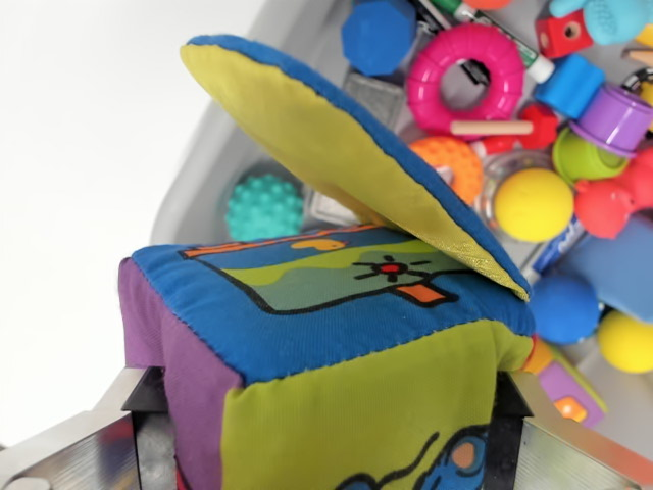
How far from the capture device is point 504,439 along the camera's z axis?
10.3cm

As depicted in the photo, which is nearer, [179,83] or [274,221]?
[274,221]

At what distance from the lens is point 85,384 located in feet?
1.839

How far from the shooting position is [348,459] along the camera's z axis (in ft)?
0.259

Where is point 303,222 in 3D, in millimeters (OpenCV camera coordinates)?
(-28, -22, 474)

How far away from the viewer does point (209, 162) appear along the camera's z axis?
36.0cm

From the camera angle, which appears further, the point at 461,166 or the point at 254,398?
the point at 461,166

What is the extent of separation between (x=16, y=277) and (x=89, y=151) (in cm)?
15.5

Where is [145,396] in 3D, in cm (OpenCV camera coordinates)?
(-3.7, 2.9, 10.1)

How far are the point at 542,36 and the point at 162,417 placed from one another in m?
0.439

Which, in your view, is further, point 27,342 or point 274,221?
point 27,342

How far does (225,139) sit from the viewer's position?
357 mm

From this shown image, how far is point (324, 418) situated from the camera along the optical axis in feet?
0.248

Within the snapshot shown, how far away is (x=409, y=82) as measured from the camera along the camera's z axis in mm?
426

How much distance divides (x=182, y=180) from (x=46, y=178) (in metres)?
0.205

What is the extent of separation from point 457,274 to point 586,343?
481 millimetres

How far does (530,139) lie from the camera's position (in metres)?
0.447

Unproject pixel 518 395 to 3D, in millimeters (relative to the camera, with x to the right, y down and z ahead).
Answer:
(38, 30, 106)

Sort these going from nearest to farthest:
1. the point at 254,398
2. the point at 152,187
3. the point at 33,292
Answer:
the point at 254,398, the point at 152,187, the point at 33,292

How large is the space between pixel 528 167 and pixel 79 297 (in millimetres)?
453

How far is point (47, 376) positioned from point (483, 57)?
21.04 inches

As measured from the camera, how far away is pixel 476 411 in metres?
0.097

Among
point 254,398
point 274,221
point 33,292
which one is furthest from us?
point 33,292
